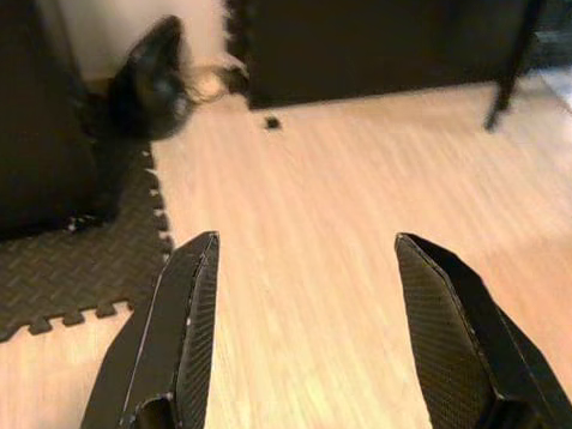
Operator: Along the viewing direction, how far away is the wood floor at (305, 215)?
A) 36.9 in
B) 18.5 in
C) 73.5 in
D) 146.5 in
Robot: A
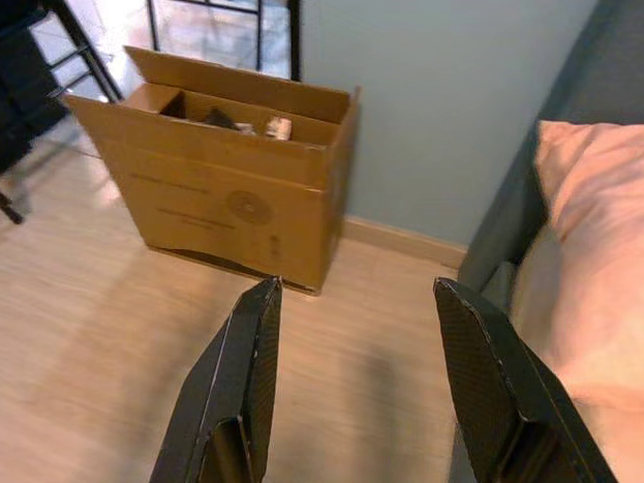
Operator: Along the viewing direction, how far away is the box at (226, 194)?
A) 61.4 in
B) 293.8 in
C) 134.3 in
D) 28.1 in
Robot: D
